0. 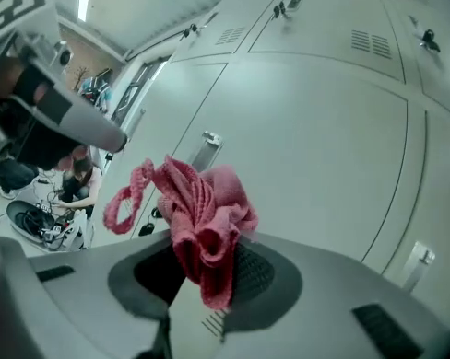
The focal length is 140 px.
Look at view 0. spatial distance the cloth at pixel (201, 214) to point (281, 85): 7.6 inches.
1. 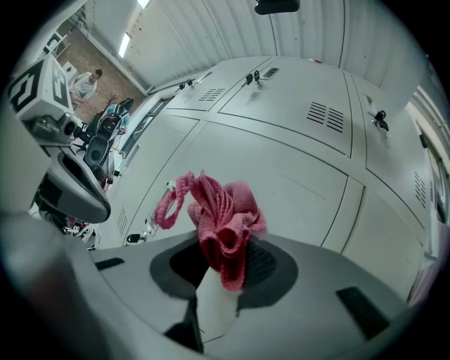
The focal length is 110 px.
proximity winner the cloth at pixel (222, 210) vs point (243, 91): The cloth at pixel (222, 210).
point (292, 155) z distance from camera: 5.1 inches.
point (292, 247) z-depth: 2.4 inches.
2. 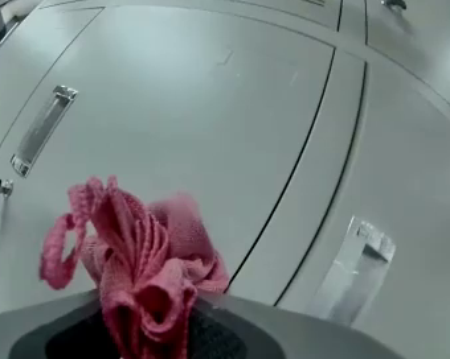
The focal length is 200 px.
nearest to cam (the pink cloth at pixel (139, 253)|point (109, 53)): The pink cloth at pixel (139, 253).
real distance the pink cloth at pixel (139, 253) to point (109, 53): 8.3 inches.
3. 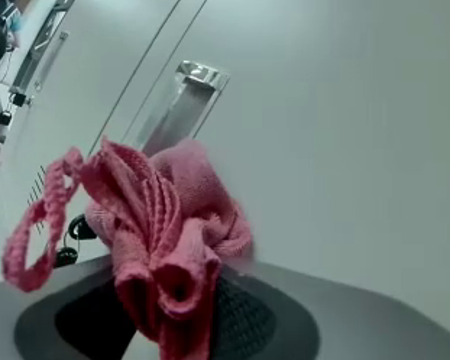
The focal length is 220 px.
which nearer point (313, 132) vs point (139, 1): Point (313, 132).
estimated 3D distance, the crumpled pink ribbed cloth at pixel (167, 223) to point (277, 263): 2.3 inches.
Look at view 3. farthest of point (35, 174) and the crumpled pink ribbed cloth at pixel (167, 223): Point (35, 174).
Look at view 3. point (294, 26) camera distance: 4.5 inches.
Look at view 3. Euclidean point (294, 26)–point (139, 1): 6.8 inches.
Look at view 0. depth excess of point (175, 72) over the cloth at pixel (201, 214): 7.9 inches.
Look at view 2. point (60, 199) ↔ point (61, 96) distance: 4.7 inches.
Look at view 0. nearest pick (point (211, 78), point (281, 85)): Point (281, 85).
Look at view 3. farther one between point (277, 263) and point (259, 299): Point (277, 263).
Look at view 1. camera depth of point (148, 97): 102.2 inches.
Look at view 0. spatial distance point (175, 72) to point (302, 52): 12.1 inches.
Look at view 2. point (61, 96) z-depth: 6.2 inches.
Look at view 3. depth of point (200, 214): 4.4 inches.
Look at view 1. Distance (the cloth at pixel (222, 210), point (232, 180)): 2.4 inches.
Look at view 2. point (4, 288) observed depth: 3.8 inches.
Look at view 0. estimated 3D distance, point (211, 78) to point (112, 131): 8.6 inches.
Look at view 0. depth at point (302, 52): 6.0 inches.
